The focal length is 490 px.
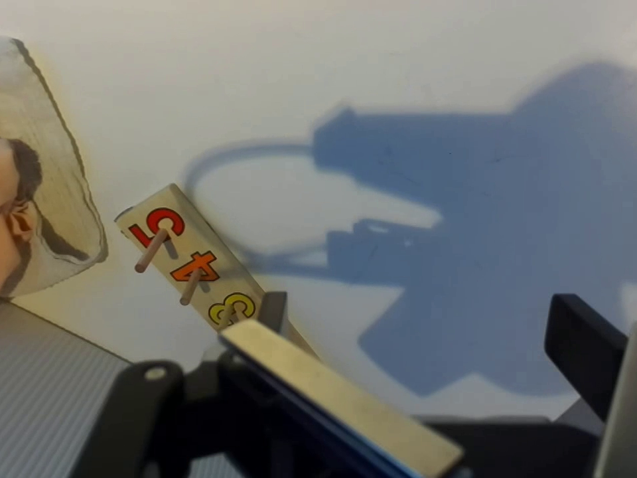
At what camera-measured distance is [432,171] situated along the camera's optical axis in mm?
348

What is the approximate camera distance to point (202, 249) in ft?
1.229

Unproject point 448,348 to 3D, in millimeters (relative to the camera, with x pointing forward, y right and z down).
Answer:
(426, 115, 96)

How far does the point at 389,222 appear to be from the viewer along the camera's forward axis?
0.369m

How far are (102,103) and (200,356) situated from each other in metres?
0.232

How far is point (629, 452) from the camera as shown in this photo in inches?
2.92

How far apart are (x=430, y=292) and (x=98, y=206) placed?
27.0 centimetres

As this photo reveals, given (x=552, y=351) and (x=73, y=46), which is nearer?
(x=552, y=351)

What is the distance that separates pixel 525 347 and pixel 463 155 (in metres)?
0.189

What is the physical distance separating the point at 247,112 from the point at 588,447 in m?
0.294

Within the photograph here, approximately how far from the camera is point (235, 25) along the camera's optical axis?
30.9 cm

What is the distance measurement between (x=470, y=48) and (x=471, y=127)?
51 mm

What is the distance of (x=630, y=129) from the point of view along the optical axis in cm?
32.7

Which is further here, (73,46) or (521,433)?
(73,46)

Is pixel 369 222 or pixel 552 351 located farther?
pixel 369 222

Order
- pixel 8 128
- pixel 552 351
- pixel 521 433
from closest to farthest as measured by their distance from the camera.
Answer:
pixel 521 433 < pixel 552 351 < pixel 8 128

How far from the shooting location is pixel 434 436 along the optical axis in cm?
7.5

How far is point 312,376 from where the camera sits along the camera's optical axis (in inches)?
3.77

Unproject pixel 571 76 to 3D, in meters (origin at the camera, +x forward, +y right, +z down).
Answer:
(0.313, 0.164, -0.105)

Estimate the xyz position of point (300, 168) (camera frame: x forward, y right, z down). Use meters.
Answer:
(0.352, -0.013, -0.051)

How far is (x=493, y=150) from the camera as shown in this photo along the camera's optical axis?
0.339 meters

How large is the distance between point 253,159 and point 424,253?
0.150 meters

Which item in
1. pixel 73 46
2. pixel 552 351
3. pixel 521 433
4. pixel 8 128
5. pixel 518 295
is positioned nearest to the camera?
pixel 521 433
